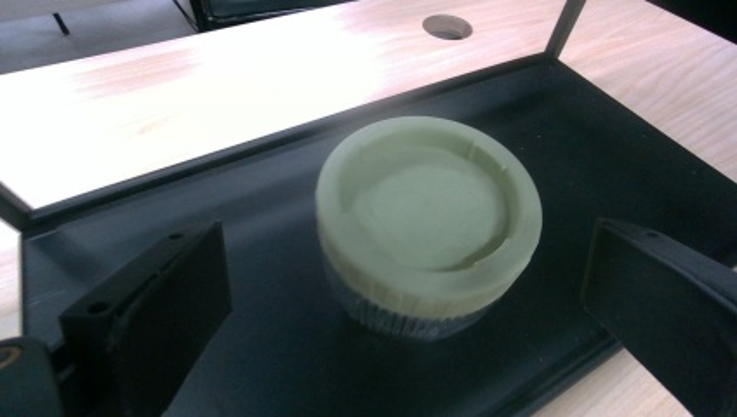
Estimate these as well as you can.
Question: I need the width of the pale green round lid. Round it.
Answer: 8 cm

Question: From the camera, how far is the pale green round lid? Round it.
Answer: 14 cm

